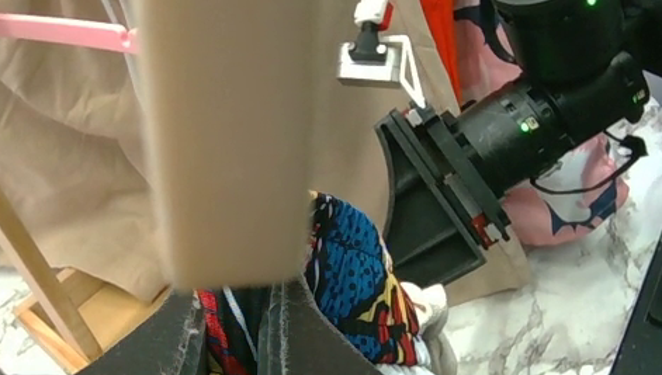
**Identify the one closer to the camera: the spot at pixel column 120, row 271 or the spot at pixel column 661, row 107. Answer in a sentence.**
The spot at pixel column 120, row 271 is the nearer one.

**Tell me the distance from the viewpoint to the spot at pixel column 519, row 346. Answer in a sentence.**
It's about 58.7 centimetres away.

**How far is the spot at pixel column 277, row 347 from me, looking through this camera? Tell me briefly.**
8.8 centimetres from the camera.

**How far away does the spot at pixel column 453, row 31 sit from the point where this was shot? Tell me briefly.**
About 53.5 centimetres.

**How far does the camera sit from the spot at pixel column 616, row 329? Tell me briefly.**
Depth: 58.8 centimetres.

